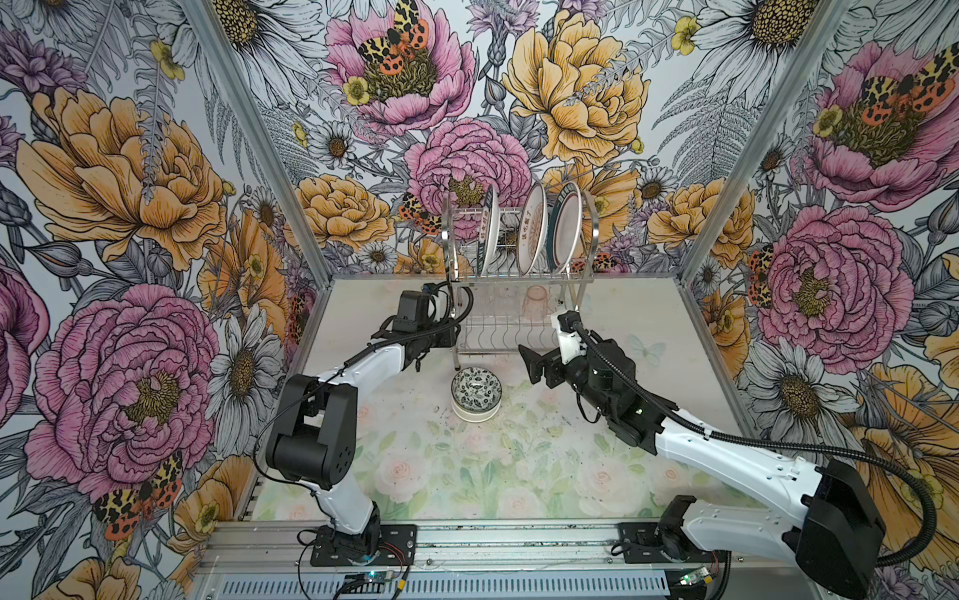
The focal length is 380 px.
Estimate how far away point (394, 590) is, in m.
0.71
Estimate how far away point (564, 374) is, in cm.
68.6
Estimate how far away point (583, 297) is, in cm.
92.1
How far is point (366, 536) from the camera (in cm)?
65.4
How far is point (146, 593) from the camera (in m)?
0.62
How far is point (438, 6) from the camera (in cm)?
75.8
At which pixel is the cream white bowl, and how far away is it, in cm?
(485, 415), 85.4 cm
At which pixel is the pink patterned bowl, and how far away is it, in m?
(475, 388), 0.924 m
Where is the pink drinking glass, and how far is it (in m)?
(534, 303), 1.026 m
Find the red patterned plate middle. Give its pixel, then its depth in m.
(529, 224), 0.902 m
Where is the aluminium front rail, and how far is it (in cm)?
(443, 544), 76.6 cm
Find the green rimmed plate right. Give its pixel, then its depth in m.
(566, 223), 0.906 m
